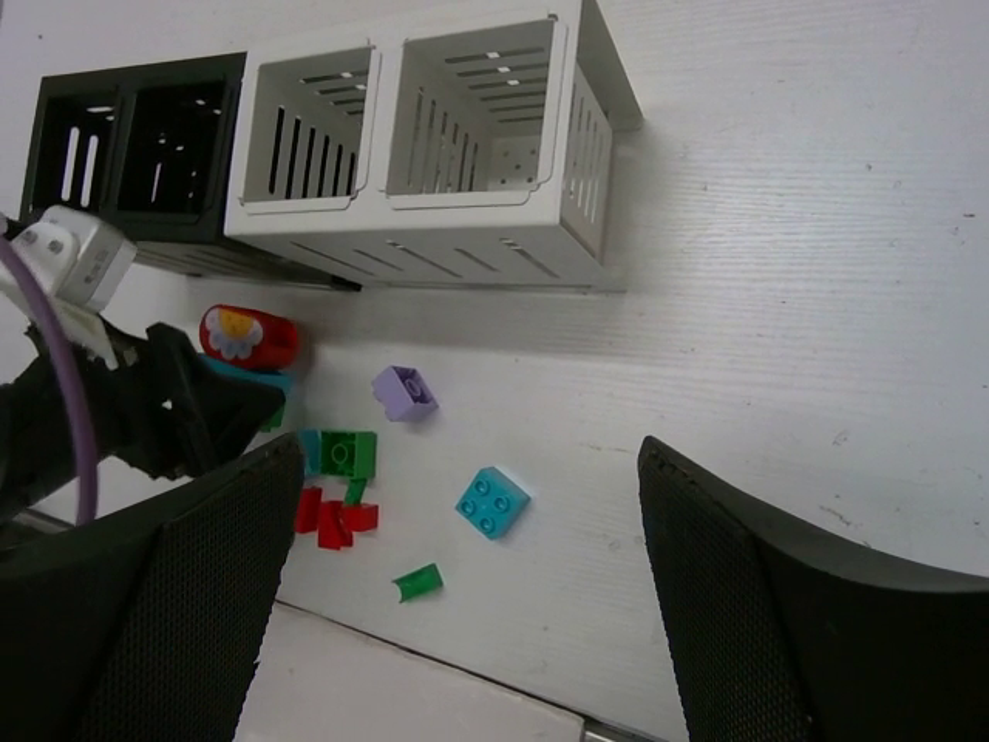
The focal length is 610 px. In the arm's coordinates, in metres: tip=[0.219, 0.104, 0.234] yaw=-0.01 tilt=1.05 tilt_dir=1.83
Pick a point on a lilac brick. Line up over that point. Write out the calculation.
Lilac brick: at (404, 393)
Where the gripper would land: (646, 444)
Error right in the image ≈ -0.144 m
Error up in the image ≈ 0.031 m
Image right, in the arm's axes = (cos(yaw), sin(yaw)) = (cos(-0.01), sin(-0.01)) = (1.000, -0.010)
Image up, in the arm's axes = (-sin(yaw), cos(yaw)) = (0.010, 1.000)
Move = error right × image right + error up × image up = -0.144 × (1.000, -0.010) + 0.031 × (0.010, 1.000) = (-0.144, 0.032) m
New position = tip + move = (0.219, 0.104) + (-0.144, 0.032) = (0.075, 0.136) m
Distance to move = √((-0.144)² + 0.032²) = 0.148 m
Lined up already (within 0.02 m)? 0.148 ≥ 0.02, so no
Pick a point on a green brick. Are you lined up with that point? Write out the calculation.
Green brick: at (348, 452)
Where the gripper would land: (646, 444)
Error right in the image ≈ -0.198 m
Error up in the image ≈ -0.007 m
Image right, in the arm's axes = (cos(yaw), sin(yaw)) = (cos(-0.01), sin(-0.01)) = (1.000, -0.010)
Image up, in the arm's axes = (-sin(yaw), cos(yaw)) = (0.010, 1.000)
Move = error right × image right + error up × image up = -0.198 × (1.000, -0.010) + (-0.007) × (0.010, 1.000) = (-0.198, -0.005) m
New position = tip + move = (0.219, 0.104) + (-0.198, -0.005) = (0.021, 0.099) m
Distance to move = √((-0.198)² + (-0.005)²) = 0.198 m
Lined up (within 0.02 m)? 0.198 ≥ 0.02, so no
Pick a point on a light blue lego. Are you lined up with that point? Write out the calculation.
Light blue lego: at (492, 503)
Where the gripper would land: (646, 444)
Error right in the image ≈ -0.089 m
Error up in the image ≈ -0.036 m
Image right, in the arm's axes = (cos(yaw), sin(yaw)) = (cos(-0.01), sin(-0.01)) = (1.000, -0.010)
Image up, in the arm's axes = (-sin(yaw), cos(yaw)) = (0.010, 1.000)
Move = error right × image right + error up × image up = -0.089 × (1.000, -0.010) + (-0.036) × (0.010, 1.000) = (-0.089, -0.035) m
New position = tip + move = (0.219, 0.104) + (-0.089, -0.035) = (0.130, 0.069) m
Distance to move = √((-0.089)² + (-0.035)²) = 0.096 m
Lined up (within 0.02 m)? 0.096 ≥ 0.02, so no
